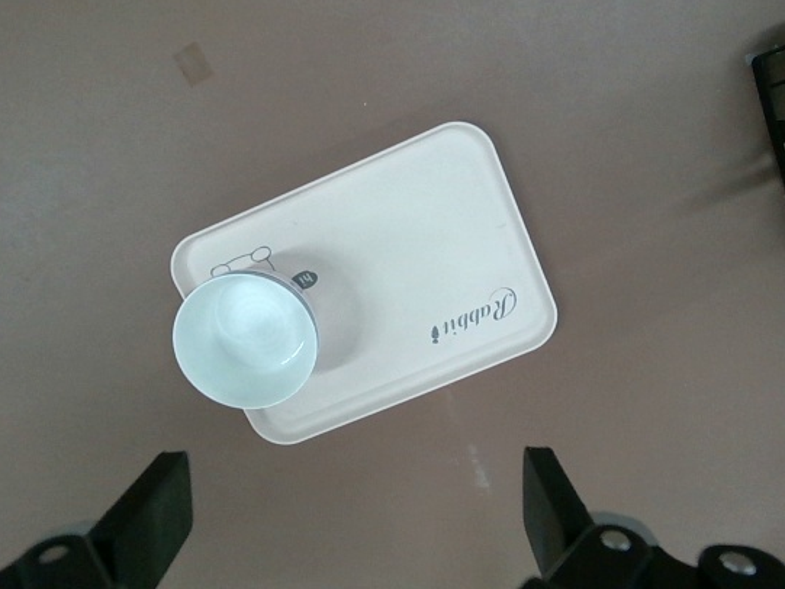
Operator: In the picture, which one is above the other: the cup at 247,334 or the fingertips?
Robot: The cup at 247,334.
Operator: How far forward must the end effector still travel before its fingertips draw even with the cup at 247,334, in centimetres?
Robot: 33.9 centimetres.
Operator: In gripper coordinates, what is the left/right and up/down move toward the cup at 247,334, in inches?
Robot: 4.8 inches to the left, 1.8 inches down.
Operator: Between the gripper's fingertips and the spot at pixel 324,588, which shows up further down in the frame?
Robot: The spot at pixel 324,588.
